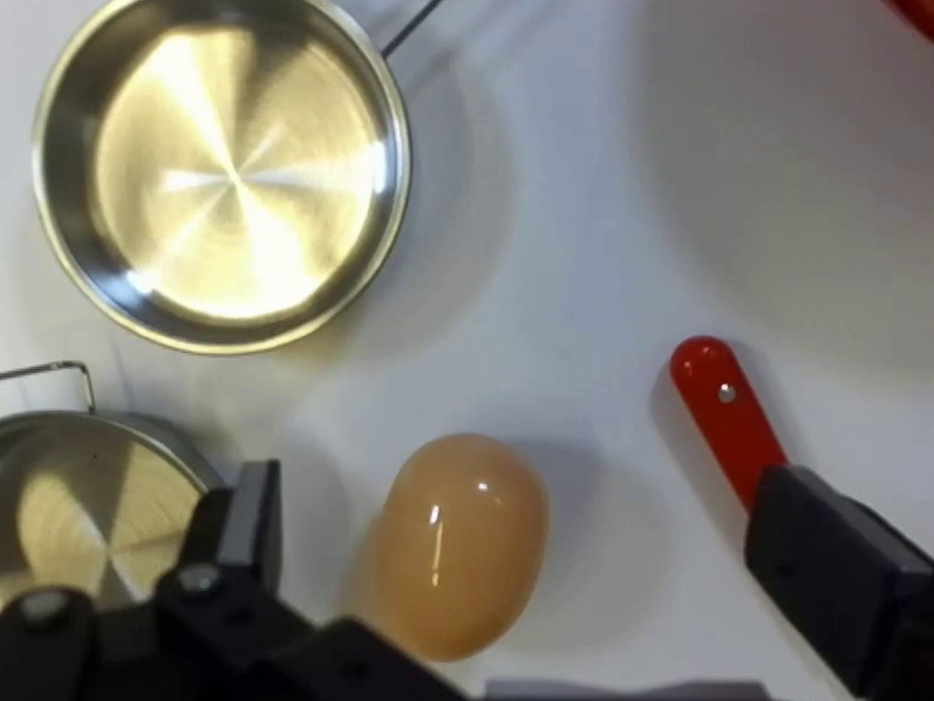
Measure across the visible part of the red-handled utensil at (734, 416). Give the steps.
True size ≈ 1.7 cm
Edge pixels: (702, 433), (759, 403)
Size in pixels = √((759 - 702)² + (433 - 403)²) = 64 px
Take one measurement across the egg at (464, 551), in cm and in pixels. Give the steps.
True size ≈ 4.6 cm
Edge pixels: (381, 511), (533, 585)
Size in pixels = √((533 - 381)² + (585 - 511)²) = 169 px
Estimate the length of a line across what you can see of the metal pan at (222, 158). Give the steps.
True size ≈ 10.3 cm
Edge pixels: (34, 164), (410, 164)
Size in pixels = 410 - 34 = 376 px
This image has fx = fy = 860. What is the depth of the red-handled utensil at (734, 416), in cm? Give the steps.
Distance = focal length × true size / size in pixels = 860 × 1.7 / 64 = 22.8 cm
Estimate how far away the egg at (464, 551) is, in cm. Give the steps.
Distance = focal length × true size / size in pixels = 860 × 4.6 / 169 = 23.4 cm
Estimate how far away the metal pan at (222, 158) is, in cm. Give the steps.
Distance = focal length × true size / size in pixels = 860 × 10.3 / 376 = 23.6 cm
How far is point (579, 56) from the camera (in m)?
0.242
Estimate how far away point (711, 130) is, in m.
0.242
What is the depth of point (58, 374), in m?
0.269
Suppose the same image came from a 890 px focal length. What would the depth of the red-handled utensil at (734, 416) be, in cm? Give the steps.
Distance = focal length × true size / size in pixels = 890 × 1.7 / 64 = 23.6 cm
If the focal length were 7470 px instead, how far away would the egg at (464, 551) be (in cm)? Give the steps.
Distance = focal length × true size / size in pixels = 7470 × 4.6 / 169 = 203.3 cm
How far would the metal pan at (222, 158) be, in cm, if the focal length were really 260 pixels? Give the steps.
Distance = focal length × true size / size in pixels = 260 × 10.3 / 376 = 7.1 cm
